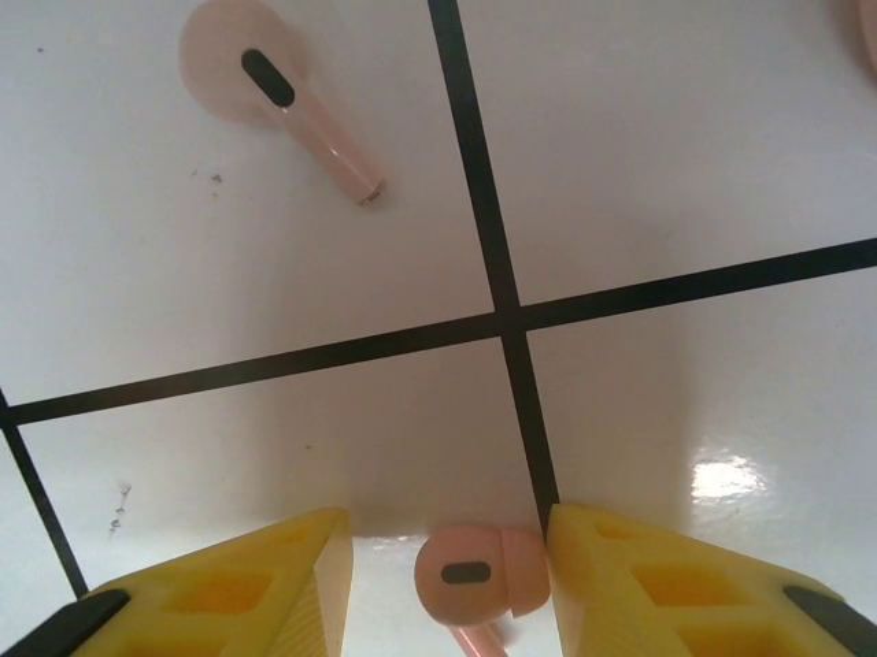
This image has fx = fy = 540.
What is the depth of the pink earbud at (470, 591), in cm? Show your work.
True size ≈ 2.1 cm
Endpoints: (418, 591), (547, 591)
Size in the image = 547 − 418 = 129 px
Distance from the camera = focal length × true size ÷ size in the image = 540 × 2.1 ÷ 129 = 8.8 cm
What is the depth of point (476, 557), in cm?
8.6
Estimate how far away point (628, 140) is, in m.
0.07
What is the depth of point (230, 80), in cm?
7.6
